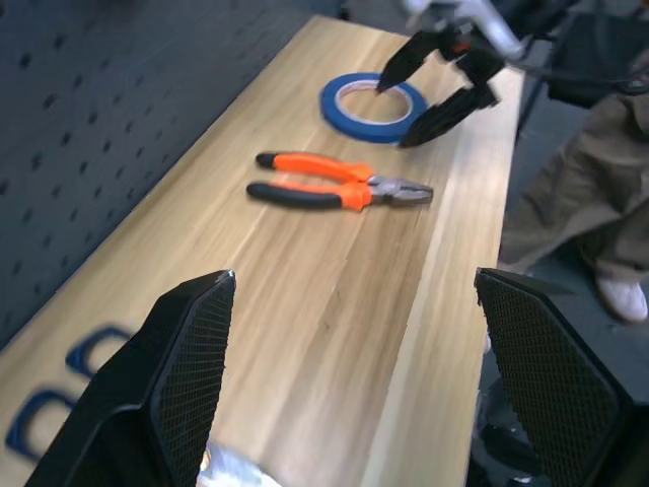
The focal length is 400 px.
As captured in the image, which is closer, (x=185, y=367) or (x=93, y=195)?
(x=185, y=367)

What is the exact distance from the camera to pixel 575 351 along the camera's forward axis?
6.5 centimetres

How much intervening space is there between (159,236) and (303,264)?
0.113 meters

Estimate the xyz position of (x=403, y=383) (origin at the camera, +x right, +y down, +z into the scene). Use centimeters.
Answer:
(4.9, 8.6, 25.2)

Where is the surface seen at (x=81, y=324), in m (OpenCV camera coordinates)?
(-0.160, 0.052, 0.263)

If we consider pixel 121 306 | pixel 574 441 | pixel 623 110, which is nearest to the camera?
pixel 574 441

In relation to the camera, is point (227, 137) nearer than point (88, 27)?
No

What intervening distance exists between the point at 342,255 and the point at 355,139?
14.1 cm

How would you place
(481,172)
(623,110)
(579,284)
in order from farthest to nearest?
(579,284) → (623,110) → (481,172)

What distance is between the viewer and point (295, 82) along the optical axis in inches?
17.55

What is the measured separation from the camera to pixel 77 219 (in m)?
0.270

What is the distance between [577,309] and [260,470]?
203 millimetres

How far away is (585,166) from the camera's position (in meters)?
0.821

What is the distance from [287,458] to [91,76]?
25.2 cm

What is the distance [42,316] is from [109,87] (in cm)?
15.6

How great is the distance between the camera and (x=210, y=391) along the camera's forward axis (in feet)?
0.273

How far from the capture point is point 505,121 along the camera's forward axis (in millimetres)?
421

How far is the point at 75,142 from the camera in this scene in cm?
24.6

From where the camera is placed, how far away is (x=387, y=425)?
0.776 ft

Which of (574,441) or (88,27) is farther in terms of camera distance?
(88,27)

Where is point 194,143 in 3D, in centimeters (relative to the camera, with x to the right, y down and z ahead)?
(-12.2, -9.6, 37.5)

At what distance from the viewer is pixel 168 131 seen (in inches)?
13.06

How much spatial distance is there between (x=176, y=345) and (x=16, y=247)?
228 mm
